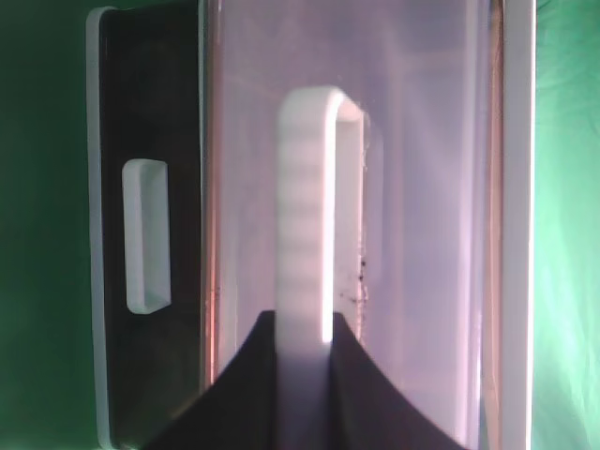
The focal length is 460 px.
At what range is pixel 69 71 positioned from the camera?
12.50 inches

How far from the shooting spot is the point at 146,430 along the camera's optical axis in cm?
32.1

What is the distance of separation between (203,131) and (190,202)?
0.154 feet

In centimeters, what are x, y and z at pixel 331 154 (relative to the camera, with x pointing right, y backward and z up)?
(0.6, -9.2, 1.1)

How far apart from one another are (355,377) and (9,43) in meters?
0.294

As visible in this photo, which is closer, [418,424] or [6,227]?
[418,424]

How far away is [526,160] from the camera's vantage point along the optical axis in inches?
9.45

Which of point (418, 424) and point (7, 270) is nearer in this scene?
point (418, 424)

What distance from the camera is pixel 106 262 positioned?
0.325 m

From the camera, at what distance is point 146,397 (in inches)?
12.58

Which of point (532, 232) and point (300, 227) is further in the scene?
point (532, 232)

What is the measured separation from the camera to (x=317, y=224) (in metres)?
0.090

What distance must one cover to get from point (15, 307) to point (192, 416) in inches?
10.05

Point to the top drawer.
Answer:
(422,187)

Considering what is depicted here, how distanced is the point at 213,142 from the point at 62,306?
0.148m

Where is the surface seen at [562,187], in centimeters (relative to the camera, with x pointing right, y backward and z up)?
(23.1, -41.3, 1.8)

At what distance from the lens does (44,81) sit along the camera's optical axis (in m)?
0.298

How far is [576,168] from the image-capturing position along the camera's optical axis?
1.342 ft
